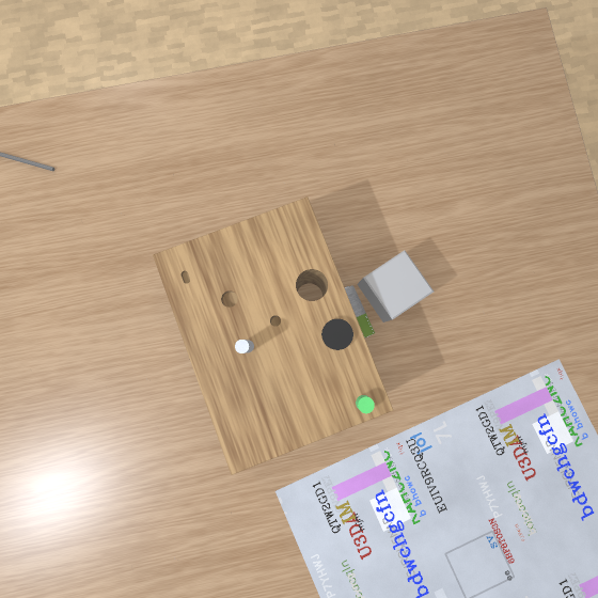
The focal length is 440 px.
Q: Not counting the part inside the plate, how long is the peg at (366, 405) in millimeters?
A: 13
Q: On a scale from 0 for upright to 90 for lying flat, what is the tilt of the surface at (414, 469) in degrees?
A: 90
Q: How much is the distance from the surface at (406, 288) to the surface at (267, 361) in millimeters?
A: 138
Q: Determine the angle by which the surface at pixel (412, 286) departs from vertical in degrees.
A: 90
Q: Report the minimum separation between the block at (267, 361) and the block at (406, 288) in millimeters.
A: 24
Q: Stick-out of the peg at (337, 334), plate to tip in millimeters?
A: 6
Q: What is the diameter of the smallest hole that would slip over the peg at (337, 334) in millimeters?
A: 24
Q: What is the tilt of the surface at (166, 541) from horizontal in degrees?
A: 0
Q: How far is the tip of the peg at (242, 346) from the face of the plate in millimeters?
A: 35
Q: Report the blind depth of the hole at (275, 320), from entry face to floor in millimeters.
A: 17
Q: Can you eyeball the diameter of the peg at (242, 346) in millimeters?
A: 10
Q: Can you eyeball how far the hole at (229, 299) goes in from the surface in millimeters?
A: 7
